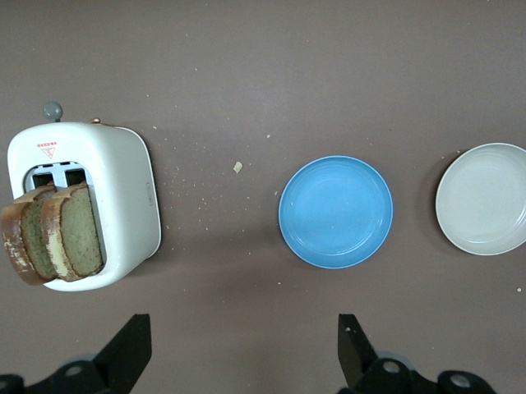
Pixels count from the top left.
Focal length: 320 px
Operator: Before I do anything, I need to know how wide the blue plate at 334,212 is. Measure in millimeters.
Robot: About 201 millimetres
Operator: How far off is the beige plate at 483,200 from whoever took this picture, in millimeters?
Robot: About 566 millimetres
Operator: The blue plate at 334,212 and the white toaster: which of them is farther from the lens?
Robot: The blue plate
